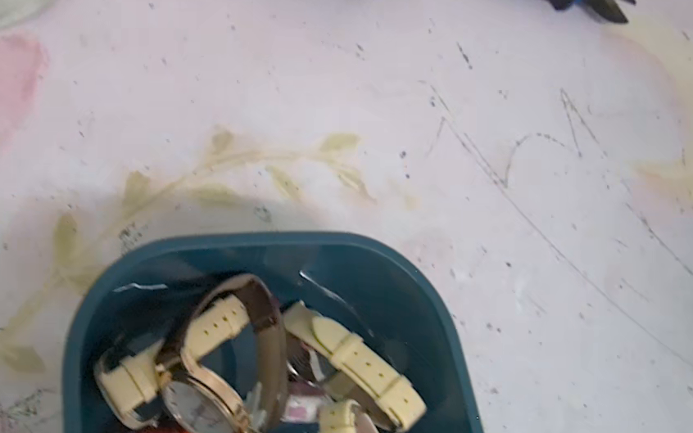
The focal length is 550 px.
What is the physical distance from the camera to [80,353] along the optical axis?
17.2 centimetres

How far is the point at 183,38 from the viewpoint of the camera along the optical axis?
322mm

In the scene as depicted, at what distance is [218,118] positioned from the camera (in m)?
0.313

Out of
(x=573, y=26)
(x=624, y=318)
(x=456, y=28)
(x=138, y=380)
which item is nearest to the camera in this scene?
(x=138, y=380)

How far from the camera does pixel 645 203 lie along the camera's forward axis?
450mm

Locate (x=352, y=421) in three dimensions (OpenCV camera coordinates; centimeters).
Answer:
(0.1, 8.0, 23.3)

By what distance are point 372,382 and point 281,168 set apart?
0.129m

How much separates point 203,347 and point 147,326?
0.110 ft

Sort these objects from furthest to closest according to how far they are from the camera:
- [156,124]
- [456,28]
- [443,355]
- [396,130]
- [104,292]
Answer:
[456,28], [396,130], [156,124], [443,355], [104,292]

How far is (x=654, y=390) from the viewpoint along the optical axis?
1.276 feet

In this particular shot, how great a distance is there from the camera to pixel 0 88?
0.256m

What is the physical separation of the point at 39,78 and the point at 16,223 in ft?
0.259

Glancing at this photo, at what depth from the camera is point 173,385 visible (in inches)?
7.92

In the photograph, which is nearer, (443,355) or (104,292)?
(104,292)

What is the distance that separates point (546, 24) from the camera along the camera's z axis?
0.477 meters

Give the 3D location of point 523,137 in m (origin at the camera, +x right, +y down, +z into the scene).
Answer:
(0.109, -0.046, 0.420)

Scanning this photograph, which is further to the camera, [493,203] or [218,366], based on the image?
[493,203]

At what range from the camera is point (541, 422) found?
340mm

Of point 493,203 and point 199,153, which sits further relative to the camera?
point 493,203

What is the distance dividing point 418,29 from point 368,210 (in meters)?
0.141

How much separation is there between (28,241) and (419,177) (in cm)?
23.3

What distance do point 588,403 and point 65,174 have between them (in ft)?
1.046

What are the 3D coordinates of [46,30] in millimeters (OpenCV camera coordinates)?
(-164, -97, 281)
